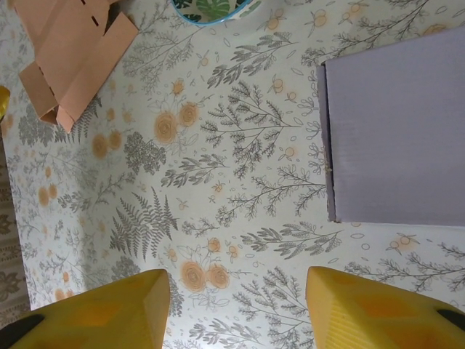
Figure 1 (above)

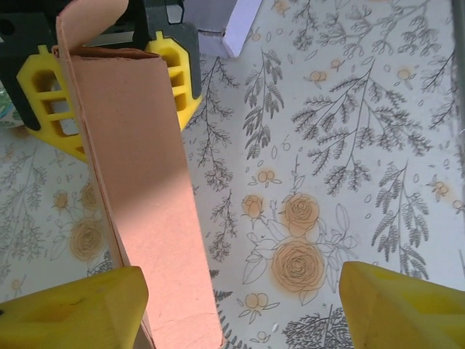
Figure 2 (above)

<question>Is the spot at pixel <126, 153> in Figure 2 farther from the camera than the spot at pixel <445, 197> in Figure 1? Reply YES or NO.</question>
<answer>NO</answer>
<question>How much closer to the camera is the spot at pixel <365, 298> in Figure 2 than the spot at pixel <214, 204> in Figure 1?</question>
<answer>26.1 cm</answer>
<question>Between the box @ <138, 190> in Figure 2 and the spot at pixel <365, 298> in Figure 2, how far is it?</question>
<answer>Approximately 9.4 cm</answer>
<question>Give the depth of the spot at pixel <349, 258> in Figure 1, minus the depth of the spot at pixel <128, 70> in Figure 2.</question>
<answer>14.6 cm</answer>
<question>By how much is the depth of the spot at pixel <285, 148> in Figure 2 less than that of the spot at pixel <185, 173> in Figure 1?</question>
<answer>11.9 cm</answer>
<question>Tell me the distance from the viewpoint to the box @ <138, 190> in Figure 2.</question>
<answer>Approximately 12.2 cm</answer>
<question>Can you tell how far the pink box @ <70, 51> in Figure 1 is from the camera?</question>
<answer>Approximately 43.4 cm</answer>
